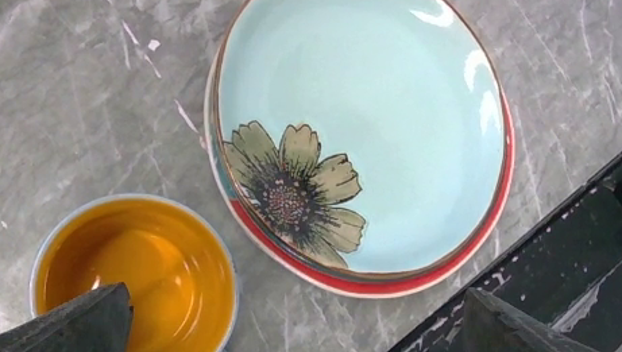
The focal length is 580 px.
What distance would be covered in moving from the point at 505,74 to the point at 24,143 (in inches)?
13.81

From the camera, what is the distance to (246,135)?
34.1 centimetres

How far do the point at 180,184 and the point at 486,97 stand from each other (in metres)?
0.212

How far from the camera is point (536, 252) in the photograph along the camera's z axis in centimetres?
44.7

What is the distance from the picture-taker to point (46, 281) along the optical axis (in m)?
0.233

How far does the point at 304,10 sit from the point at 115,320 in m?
0.269

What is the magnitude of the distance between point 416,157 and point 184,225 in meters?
0.183

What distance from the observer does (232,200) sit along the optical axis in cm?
33.1

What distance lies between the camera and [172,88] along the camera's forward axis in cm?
38.0

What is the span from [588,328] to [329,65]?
28.9 cm

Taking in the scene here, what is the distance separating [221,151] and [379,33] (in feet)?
0.455

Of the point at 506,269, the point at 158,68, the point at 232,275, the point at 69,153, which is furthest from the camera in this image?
the point at 506,269

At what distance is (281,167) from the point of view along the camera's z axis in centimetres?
34.8

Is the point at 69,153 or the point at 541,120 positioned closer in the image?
the point at 69,153

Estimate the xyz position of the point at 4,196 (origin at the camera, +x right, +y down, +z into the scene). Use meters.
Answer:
(-0.176, 0.012, 0.335)

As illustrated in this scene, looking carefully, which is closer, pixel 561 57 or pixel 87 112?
pixel 87 112

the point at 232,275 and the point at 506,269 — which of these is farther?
the point at 506,269

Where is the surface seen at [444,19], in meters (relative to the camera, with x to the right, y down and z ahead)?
(0.089, -0.103, 0.397)

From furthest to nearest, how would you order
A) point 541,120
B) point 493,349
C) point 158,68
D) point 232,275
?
point 541,120, point 158,68, point 232,275, point 493,349

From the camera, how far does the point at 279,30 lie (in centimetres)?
36.0

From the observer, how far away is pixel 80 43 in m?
0.366

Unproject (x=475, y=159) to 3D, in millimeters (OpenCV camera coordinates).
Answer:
(111, -10, 393)

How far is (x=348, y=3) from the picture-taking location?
380mm
